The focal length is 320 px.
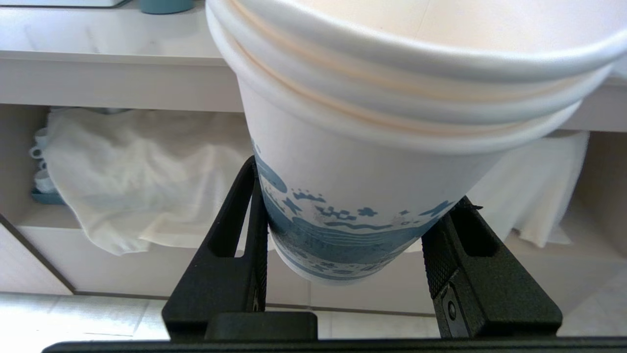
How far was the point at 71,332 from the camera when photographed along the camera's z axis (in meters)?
1.04

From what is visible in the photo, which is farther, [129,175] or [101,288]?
[101,288]

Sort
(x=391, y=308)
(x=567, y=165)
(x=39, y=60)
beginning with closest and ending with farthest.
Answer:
(x=39, y=60)
(x=567, y=165)
(x=391, y=308)

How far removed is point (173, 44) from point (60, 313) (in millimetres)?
1079

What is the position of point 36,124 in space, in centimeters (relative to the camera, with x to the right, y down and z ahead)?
(-80.2, -14.9, 91.2)

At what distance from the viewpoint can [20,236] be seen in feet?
2.91

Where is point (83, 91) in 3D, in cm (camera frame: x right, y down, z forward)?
(-41.4, -15.0, 56.6)

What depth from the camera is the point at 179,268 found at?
0.95 m

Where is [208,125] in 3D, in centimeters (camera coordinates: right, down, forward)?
(-28.7, -13.6, 85.8)

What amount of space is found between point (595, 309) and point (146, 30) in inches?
63.00

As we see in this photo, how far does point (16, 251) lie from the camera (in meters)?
0.92

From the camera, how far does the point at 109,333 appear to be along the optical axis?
1.03m

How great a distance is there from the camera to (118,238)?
857 mm

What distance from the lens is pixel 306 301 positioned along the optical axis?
105.4 cm

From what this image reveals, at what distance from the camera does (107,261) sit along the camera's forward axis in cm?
96.1

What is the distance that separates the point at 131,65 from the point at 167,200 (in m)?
0.42

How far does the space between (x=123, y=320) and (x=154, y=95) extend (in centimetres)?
88.4

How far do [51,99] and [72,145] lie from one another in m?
0.31

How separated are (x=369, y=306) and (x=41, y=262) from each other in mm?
1024

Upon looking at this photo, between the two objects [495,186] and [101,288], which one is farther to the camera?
[101,288]

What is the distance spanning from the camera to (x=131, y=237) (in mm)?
853

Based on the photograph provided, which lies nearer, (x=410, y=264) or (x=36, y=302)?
(x=410, y=264)

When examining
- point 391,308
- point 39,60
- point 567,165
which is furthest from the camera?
point 391,308
